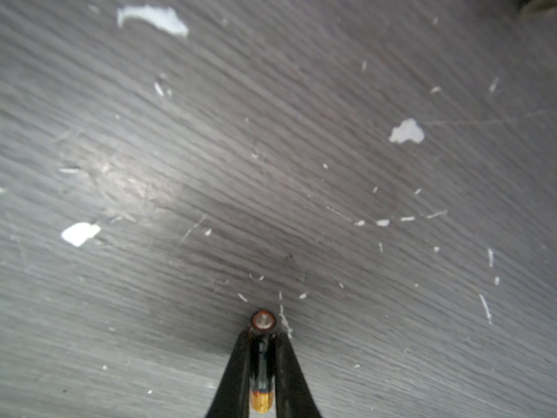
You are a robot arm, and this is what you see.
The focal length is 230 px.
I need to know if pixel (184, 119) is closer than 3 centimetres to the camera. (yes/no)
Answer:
no
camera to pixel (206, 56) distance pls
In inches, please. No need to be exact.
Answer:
2 inches
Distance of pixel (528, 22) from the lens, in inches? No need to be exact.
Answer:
3 inches
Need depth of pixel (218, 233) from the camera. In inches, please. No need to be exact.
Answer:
3 inches
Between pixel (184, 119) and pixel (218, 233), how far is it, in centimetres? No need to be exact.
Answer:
3 centimetres
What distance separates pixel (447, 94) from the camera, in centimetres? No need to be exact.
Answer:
7 centimetres
